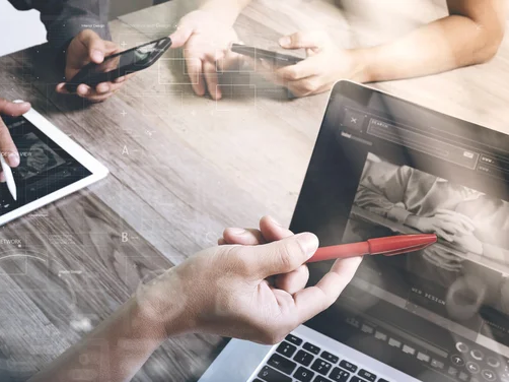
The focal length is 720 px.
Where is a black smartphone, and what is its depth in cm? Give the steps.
Position in the image: (120, 64)
Edge pixels: (66, 86), (170, 44)
Size in the image = √((170 − 66)² + (86 − 44)²) = 112 px
Real size ≈ 11.7 cm
Distance = focal length × real size ÷ size in the image = 720 × 11.7 ÷ 112 = 75.2 cm
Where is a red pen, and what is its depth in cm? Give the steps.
Position in the image: (375, 247)
Edge pixels: (306, 261), (436, 239)
Size in the image = √((436 − 306)² + (261 − 239)²) = 132 px
Real size ≈ 10.0 cm
Distance = focal length × real size ÷ size in the image = 720 × 10.0 ÷ 132 = 54.5 cm
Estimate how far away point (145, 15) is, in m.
0.803
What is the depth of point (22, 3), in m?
0.926
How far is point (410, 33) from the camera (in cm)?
77.7
